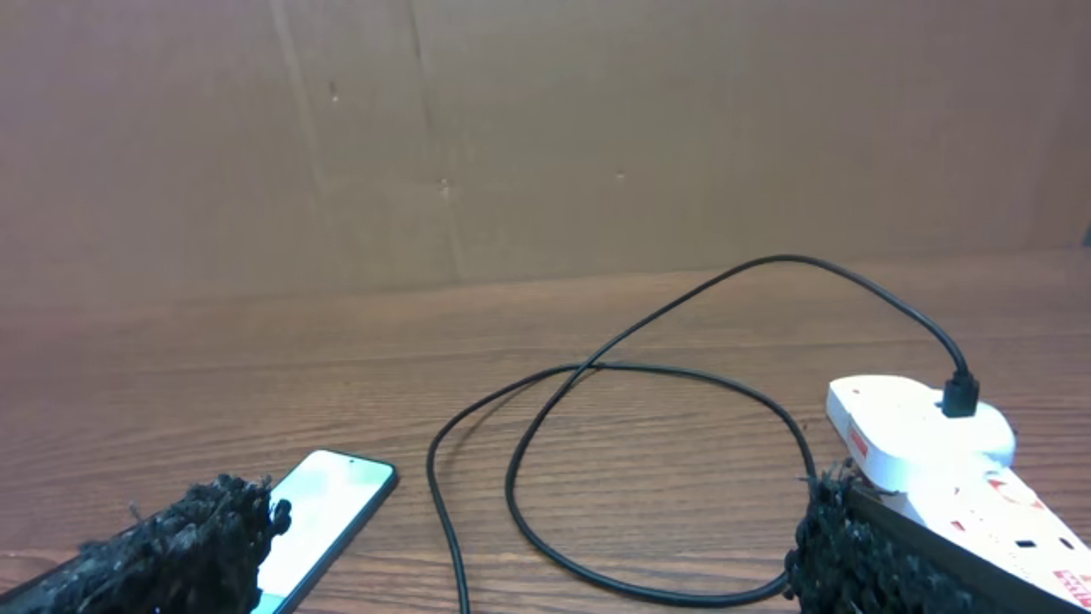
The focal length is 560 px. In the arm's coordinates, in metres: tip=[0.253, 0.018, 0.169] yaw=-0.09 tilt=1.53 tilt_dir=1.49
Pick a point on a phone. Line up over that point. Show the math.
Phone: at (338, 485)
Where the gripper would land: below the picture
Error right in the picture ≈ -0.154 m
Error up in the picture ≈ 0.198 m
Picture right, in the arm's axes = (cos(yaw), sin(yaw)) = (cos(-0.09), sin(-0.09)) = (0.996, -0.090)
Picture up, in the arm's axes = (-sin(yaw), cos(yaw)) = (0.090, 0.996)
Move = error right × picture right + error up × picture up = -0.154 × (0.996, -0.090) + 0.198 × (0.090, 0.996) = (-0.136, 0.211) m
Target = tip + move = (0.253, 0.018) + (-0.136, 0.211) = (0.117, 0.229) m
Length of the move = √((-0.136)² + 0.211²) = 0.251 m
Lined up before the move (within 0.02 m)? 0.251 ≥ 0.02, so no
